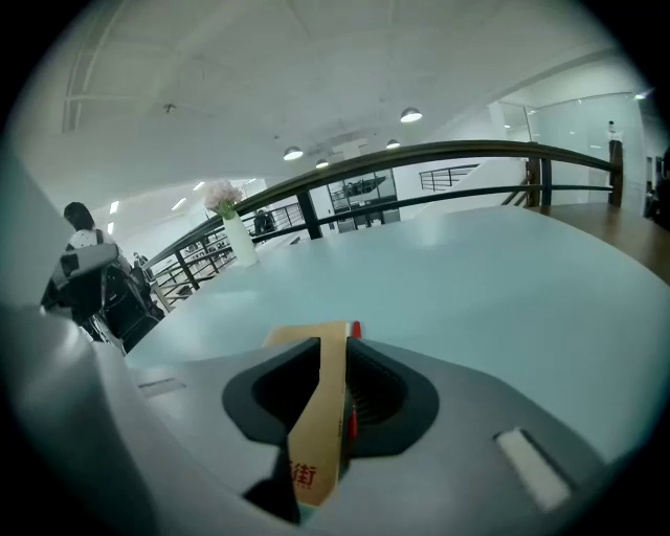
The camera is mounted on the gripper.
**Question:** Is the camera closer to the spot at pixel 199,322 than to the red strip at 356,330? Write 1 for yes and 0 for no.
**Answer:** 0

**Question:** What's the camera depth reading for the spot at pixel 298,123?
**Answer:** 3.49 m

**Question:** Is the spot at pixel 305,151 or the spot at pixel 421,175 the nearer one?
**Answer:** the spot at pixel 305,151

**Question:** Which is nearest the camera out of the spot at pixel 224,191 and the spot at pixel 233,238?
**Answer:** the spot at pixel 224,191

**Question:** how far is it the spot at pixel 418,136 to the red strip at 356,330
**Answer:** 7.03 m

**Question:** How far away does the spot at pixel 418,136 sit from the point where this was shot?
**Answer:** 4.52 m

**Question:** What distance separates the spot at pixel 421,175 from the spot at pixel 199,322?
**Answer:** 8.11 m

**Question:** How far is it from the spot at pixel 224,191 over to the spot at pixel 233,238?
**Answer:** 0.17 m

